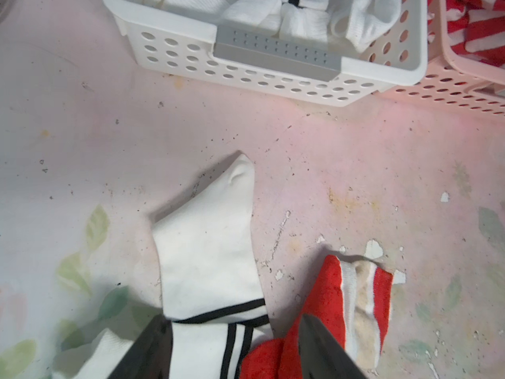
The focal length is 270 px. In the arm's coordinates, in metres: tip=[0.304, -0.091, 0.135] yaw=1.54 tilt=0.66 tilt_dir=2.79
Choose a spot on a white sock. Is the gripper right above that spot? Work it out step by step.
White sock: pixel (206, 253)
Where the gripper would land: (200, 258)
Error right in the image ~ 0.004 m
Error up in the image ~ 0.003 m
Image right, in the arm's axes = (cos(yaw), sin(yaw)) = (cos(1.54), sin(1.54)) = (0.031, 1.000)
Image up, in the arm's axes = (-sin(yaw), cos(yaw)) = (-1.000, 0.031)
Move = error right * image right + error up * image up = 0.004 * (0.031, 1.000) + 0.003 * (-1.000, 0.031) = (-0.003, 0.004) m
New position = tip + move = (0.304, -0.091) + (-0.003, 0.004) = (0.301, -0.087) m
Distance to move = sqrt((-0.003)**2 + 0.004**2) = 0.005 m
Lined up (within 0.02 m)? 0.005 < 0.02, so yes
